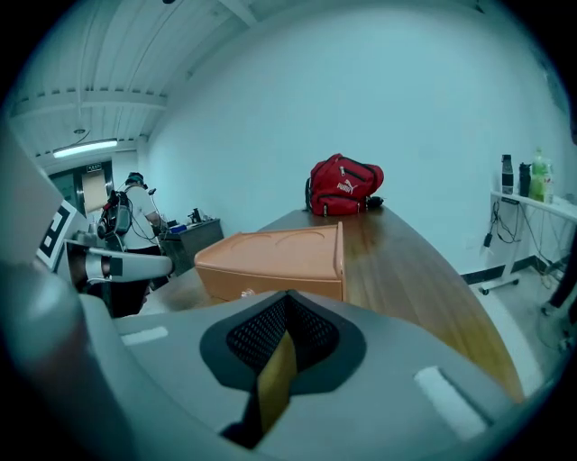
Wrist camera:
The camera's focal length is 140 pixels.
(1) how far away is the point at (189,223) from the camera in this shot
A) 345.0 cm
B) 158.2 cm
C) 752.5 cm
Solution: B
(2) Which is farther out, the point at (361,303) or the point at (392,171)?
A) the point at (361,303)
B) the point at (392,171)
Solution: B
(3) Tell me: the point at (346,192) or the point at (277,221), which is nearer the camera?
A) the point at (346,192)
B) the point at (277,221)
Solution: A
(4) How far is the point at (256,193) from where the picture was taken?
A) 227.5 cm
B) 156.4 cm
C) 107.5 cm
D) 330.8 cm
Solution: C
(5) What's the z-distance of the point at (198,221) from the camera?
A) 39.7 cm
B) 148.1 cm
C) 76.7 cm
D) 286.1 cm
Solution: B
